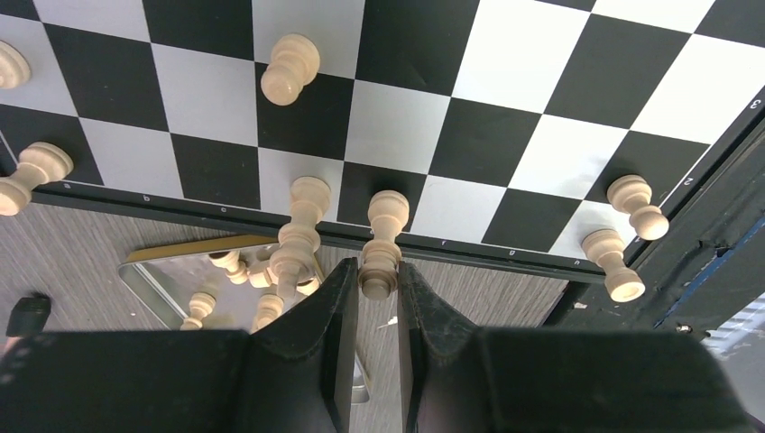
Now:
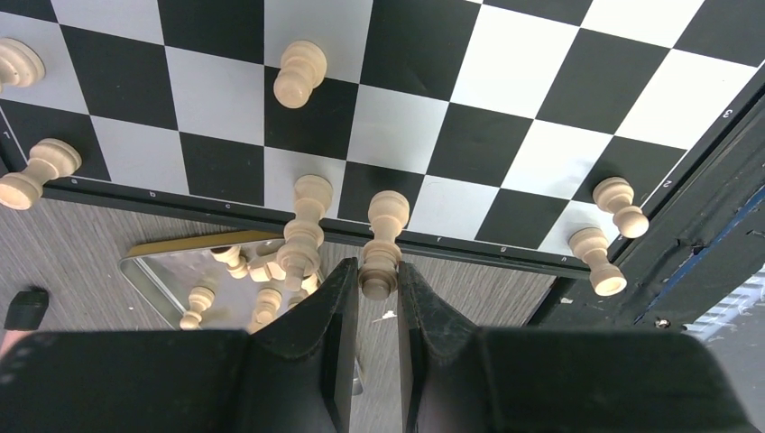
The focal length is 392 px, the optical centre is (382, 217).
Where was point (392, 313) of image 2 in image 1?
[396, 317]
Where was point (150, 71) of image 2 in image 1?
[137, 70]
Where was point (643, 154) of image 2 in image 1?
[662, 150]
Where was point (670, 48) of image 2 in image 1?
[691, 33]
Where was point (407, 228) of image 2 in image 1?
[409, 231]
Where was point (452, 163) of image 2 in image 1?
[455, 162]
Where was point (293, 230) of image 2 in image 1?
[287, 234]
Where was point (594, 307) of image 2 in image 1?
[610, 312]
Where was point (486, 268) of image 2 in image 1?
[495, 272]
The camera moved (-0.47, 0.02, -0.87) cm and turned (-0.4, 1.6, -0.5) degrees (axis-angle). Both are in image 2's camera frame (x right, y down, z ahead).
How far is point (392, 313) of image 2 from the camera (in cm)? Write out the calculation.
Match in image 1: (396, 317)
Lens distortion: small
Corrected for the turn = (396, 317) rotated by (0.4, -1.6, 0.5) degrees = (384, 314)
Shift in x = 384 − 392 = -8 px, too small to triangulate
Depth by eye ≈ 28.3 cm
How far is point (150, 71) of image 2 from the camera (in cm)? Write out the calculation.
Match in image 1: (137, 70)
Lens distortion: small
Corrected for the turn = (137, 70) rotated by (0.4, -1.6, 0.5) degrees = (122, 62)
Shift in x = 122 − 150 = -28 px
Pixels from centre = 122 − 382 = -260 px
Depth = (focal length × move right − pixels from centre × move ahead) / shift = (392 × (-0.47) − (-260) × (-0.87)) / (-28) = (-184.24 − 226.2) / (-28) = -410.44 / (-28) = 14.7 cm
